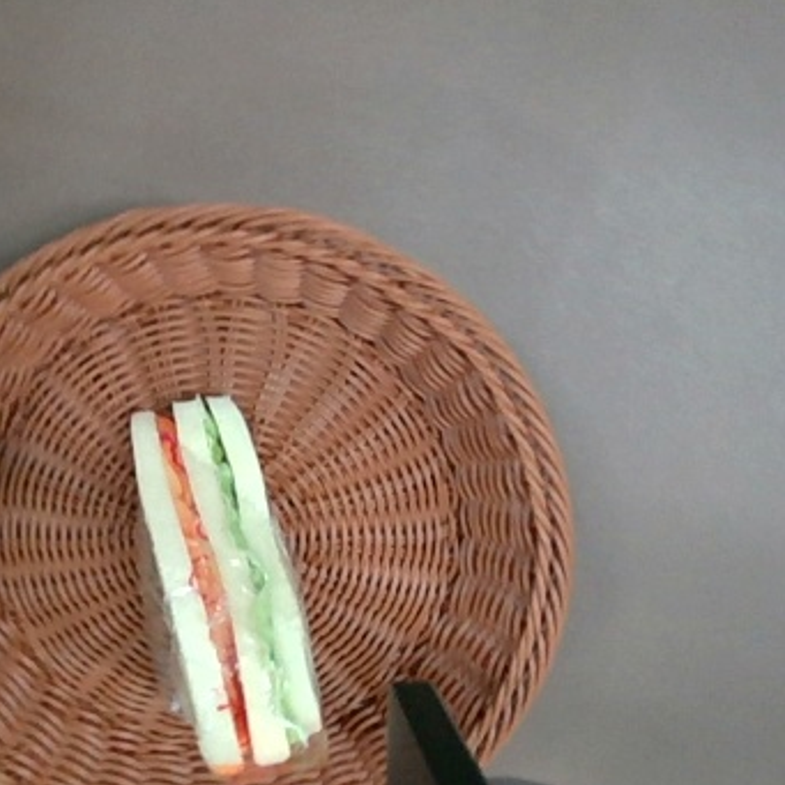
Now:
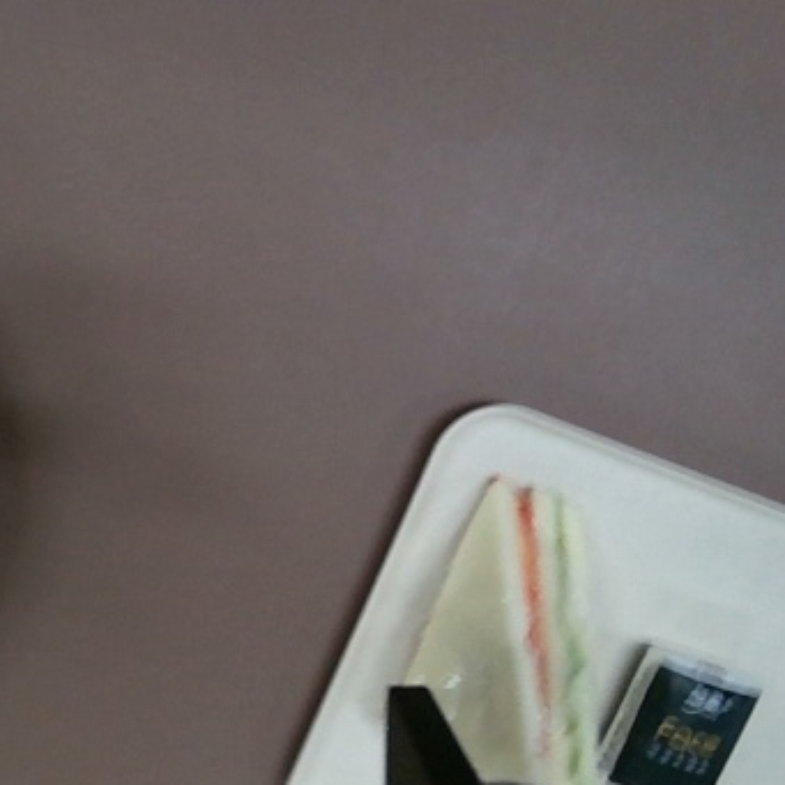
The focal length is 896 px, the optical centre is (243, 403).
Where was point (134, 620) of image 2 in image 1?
[684, 723]
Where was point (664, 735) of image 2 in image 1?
out of view
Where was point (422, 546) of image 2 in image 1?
out of view
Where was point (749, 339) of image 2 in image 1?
out of view
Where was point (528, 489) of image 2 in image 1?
out of view
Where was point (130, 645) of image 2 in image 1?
[675, 749]
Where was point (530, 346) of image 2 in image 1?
out of view
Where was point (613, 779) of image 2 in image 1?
out of view
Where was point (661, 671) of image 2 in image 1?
out of view
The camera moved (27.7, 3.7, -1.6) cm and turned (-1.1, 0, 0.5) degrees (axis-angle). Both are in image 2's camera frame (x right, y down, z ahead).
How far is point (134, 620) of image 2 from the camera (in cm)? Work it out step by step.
Match in image 1: (684, 723)
Lens distortion: small
With the camera's turn undone = (684, 723) rotated by (1.1, 0, -0.5) degrees = (684, 700)
Shift in x = 684 - 134 = 550 px
Pixels from centre = 684 - 243 = 441 px
Depth = (focal length · move right - pixels from centre · move ahead) / shift = (896 · 27.7 - 441 · (-1.6)) / 550 = (24819.2 - (-705.6)) / 550 = 25524.8 / 550 = 46.4 cm
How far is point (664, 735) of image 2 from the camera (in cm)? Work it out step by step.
Match in image 1: out of view, so can't triangulate
Depth by eye ≈ 45.5 cm
